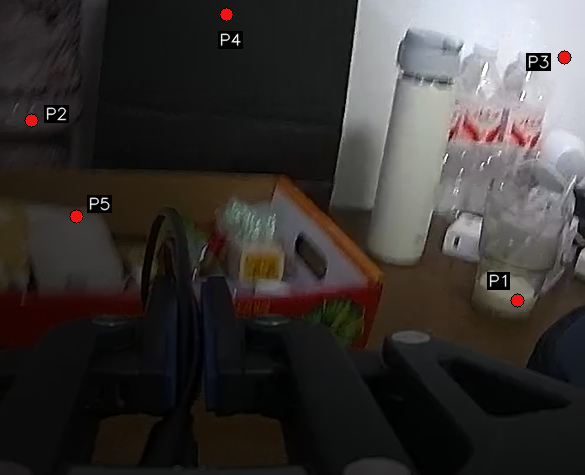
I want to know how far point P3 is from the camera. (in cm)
81.4

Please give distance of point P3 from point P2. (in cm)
69.0

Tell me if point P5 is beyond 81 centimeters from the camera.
No

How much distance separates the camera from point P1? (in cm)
58.2

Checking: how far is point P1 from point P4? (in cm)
39.6

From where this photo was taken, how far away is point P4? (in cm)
60.9

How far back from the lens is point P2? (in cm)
59.5

